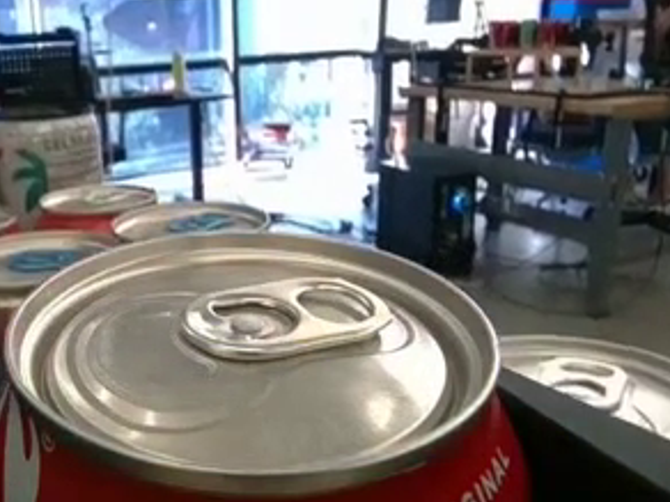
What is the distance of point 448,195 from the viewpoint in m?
3.388

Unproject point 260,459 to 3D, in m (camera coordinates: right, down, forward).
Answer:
(-0.007, 0.020, 0.072)

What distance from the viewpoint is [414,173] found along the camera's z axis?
342.8cm

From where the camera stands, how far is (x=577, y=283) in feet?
11.387

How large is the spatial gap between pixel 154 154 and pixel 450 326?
441.3 cm

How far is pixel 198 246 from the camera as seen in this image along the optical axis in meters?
0.101

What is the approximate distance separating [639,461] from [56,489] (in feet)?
0.188

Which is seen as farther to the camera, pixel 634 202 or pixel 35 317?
pixel 634 202

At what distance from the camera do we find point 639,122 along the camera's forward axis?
3191mm

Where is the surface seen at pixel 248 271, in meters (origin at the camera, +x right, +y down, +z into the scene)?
(-0.012, 0.003, 0.100)

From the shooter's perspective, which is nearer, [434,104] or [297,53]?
[434,104]

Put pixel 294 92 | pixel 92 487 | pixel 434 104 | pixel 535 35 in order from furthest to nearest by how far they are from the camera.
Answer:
1. pixel 294 92
2. pixel 434 104
3. pixel 535 35
4. pixel 92 487

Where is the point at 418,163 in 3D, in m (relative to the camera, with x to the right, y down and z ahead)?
(0.352, -0.388, 3.477)

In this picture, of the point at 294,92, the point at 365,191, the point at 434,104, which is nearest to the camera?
the point at 434,104

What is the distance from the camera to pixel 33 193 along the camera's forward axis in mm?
365

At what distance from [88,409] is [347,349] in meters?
0.030

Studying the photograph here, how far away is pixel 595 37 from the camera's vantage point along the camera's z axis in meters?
3.355

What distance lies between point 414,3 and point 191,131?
4.661ft

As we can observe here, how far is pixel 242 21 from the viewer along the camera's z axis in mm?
4683

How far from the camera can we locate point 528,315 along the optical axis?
3.118 meters

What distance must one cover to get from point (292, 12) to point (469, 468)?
194.34 inches

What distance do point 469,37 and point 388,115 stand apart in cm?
51.4

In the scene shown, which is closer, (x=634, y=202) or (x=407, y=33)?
(x=634, y=202)
